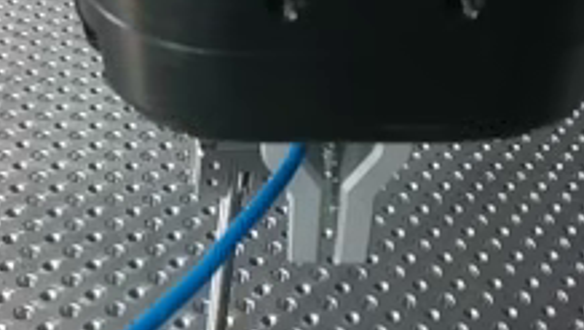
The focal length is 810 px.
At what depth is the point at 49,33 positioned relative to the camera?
1.853ft

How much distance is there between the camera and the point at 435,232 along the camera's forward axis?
444 mm

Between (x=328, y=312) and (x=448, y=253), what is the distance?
84 millimetres

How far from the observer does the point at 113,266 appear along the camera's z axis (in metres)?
0.386

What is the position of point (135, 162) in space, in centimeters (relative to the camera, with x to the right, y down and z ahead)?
(-8.8, -0.2, 45.6)

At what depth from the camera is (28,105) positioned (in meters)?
0.490

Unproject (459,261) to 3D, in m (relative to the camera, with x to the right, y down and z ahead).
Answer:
(0.087, 0.050, 0.424)

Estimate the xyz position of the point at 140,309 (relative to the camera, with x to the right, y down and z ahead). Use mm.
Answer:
(-69, 66, 367)

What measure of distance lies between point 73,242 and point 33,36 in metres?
0.218

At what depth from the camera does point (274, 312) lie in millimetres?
376

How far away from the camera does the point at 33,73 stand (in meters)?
0.521

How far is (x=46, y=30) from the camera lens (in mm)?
567

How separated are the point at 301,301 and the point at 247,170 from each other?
131 mm

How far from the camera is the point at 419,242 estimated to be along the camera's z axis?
0.434 m

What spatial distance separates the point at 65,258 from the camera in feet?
1.268

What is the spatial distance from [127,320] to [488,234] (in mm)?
203
